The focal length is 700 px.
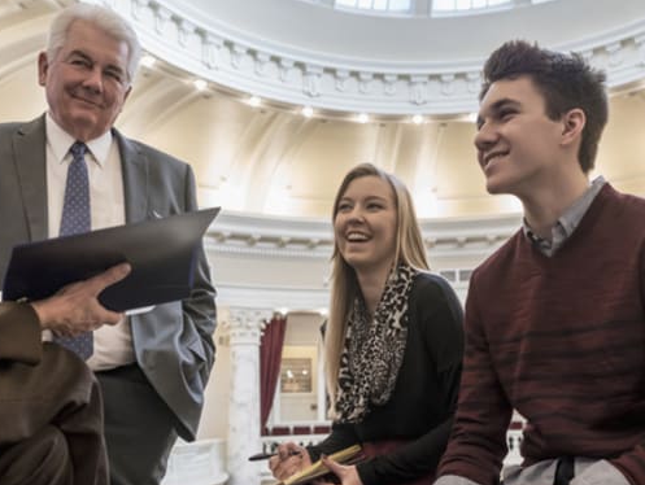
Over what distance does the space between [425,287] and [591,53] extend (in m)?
9.62

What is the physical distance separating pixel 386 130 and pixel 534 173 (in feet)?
34.5

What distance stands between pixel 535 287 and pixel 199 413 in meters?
1.02

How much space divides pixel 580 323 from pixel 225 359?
35.6 feet

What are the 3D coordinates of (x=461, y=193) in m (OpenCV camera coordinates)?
(2.51, -0.89, 12.70)

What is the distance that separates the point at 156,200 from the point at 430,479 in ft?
3.73

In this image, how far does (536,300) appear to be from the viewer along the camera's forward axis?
1619 millimetres

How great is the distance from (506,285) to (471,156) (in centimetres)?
1096

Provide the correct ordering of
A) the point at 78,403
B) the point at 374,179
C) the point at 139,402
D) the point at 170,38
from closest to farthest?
the point at 78,403 < the point at 139,402 < the point at 374,179 < the point at 170,38

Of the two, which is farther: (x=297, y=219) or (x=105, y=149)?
(x=297, y=219)

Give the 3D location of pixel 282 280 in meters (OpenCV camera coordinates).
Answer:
(-0.67, 0.63, 11.66)

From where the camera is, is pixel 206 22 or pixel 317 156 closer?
pixel 206 22

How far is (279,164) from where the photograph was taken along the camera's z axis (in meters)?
12.1

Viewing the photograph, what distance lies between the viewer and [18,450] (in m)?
1.11

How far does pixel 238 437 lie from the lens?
1113cm

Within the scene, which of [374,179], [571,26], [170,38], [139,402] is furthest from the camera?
[571,26]

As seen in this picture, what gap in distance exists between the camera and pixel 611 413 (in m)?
1.47

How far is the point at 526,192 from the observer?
1707mm

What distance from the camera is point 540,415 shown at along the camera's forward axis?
5.07ft

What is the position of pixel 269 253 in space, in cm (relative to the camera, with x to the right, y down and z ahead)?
(-88, 18, 1153)

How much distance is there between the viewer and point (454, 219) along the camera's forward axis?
11669mm

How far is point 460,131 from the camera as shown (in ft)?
39.9

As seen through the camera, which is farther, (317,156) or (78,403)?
(317,156)
